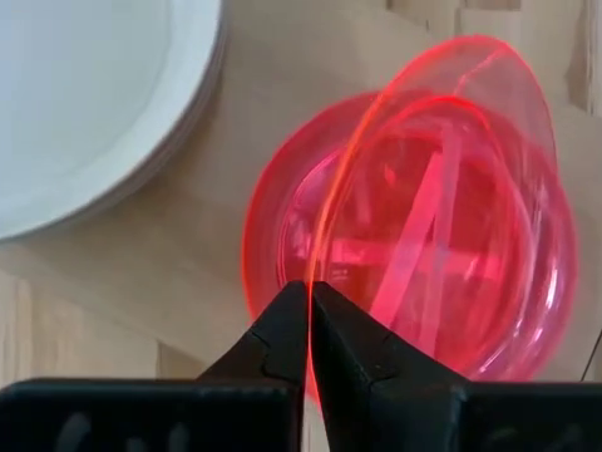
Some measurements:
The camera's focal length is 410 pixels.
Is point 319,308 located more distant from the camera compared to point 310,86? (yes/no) no
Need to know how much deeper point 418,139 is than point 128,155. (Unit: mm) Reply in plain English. By about 52 millimetres.
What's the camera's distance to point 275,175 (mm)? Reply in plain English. It's 193 millimetres away.
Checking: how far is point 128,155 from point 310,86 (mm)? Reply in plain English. That's roughly 100 millimetres.
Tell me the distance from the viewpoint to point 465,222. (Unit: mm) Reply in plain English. About 203 millimetres from the camera.
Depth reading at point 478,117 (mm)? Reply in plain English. The depth is 205 millimetres.
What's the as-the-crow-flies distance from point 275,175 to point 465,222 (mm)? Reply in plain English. The distance is about 96 millimetres.
